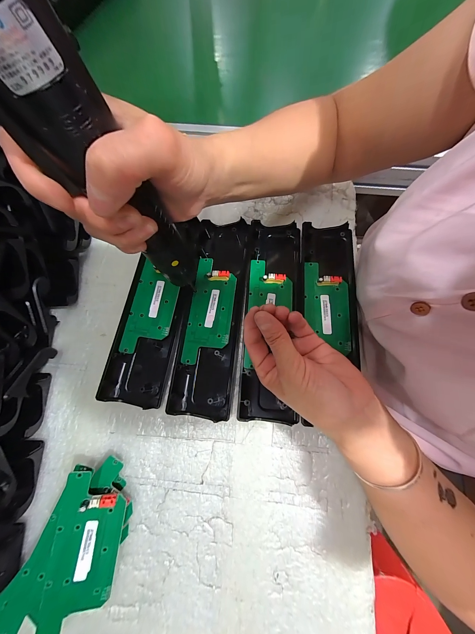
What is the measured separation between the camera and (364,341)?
26.3 cm

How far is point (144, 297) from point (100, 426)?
0.158m

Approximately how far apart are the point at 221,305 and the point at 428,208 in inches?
8.01

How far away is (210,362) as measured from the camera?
0.850 ft

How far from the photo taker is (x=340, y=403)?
160 millimetres

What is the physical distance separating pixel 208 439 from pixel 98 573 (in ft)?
0.479

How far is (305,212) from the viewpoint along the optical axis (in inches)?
12.39

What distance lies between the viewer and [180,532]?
22.1cm

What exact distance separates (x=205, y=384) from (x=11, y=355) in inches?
7.88

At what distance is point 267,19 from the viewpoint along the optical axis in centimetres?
58.6

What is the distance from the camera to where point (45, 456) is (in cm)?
24.2

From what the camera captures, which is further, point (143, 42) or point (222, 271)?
point (143, 42)

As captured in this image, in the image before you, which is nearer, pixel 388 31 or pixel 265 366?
pixel 265 366

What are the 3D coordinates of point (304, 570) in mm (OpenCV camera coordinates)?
(65, 243, 209)

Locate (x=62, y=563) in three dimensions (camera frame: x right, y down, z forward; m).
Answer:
(-0.159, 0.223, 0.197)

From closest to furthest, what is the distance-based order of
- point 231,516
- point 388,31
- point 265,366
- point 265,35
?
point 265,366 → point 231,516 → point 388,31 → point 265,35

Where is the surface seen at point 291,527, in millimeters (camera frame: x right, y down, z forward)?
(54, 212, 219)

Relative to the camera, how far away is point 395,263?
164 mm

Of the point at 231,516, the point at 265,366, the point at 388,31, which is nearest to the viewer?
the point at 265,366

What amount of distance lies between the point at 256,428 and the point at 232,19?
973 mm

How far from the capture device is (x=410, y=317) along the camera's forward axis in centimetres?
16.7

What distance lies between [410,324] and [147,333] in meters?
0.262

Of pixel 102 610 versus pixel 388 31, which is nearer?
pixel 102 610
